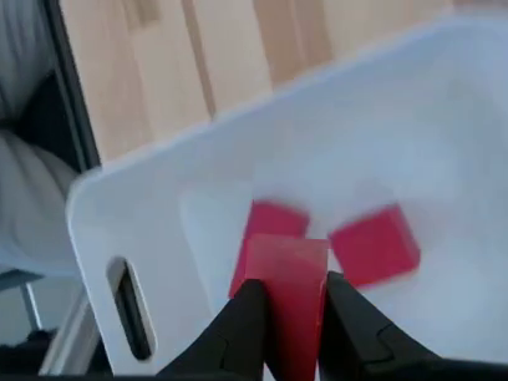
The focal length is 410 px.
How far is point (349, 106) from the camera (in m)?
0.204
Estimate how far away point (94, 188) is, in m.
0.193
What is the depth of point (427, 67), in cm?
18.5
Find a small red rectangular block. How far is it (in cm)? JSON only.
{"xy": [374, 244], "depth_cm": 18.9}
